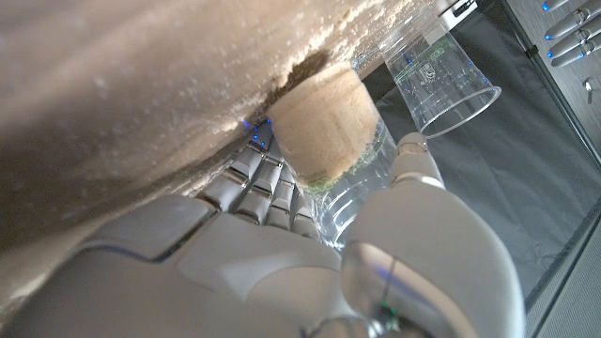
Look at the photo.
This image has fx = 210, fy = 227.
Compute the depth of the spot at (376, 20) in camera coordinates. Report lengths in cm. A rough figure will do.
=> 15 centimetres
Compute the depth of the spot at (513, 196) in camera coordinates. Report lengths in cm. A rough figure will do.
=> 66 centimetres
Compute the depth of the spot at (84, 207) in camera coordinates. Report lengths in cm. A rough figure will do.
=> 8 centimetres
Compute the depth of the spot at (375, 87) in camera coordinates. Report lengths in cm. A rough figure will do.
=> 58 centimetres
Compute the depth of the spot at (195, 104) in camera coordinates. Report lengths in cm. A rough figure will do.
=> 7 centimetres
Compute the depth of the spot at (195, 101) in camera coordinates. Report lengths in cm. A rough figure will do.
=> 7 centimetres
